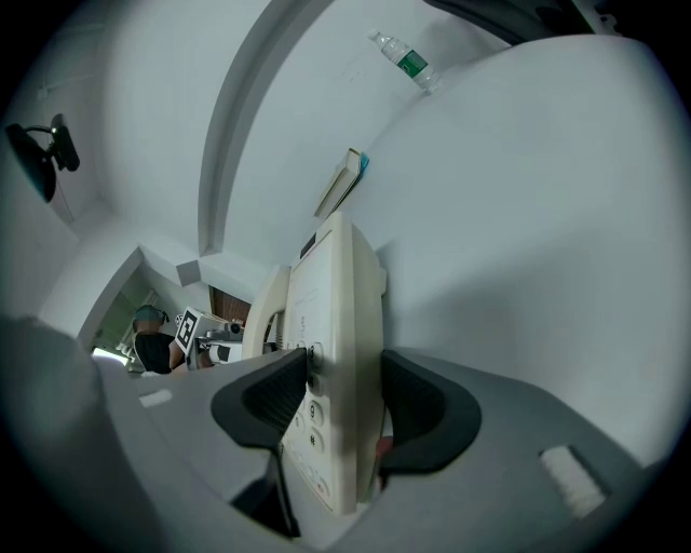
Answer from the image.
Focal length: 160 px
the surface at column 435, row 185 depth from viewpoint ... 151 millimetres
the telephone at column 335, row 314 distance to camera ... 91 millimetres
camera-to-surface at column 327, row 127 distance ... 634 millimetres
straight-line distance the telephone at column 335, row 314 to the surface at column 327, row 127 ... 913 millimetres
